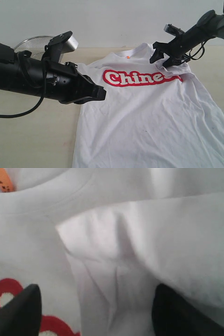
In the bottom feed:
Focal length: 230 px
Q: left shift needed to align gripper with the small orange neck tag near (0, 177)?
A: yes
Q: Tell me how much farther the gripper must advance to line up with the small orange neck tag near (0, 177).
A: 9.3 centimetres
Q: Up or down, going by the wrist camera, to point the end effector at the small orange neck tag near (0, 177)?
A: up
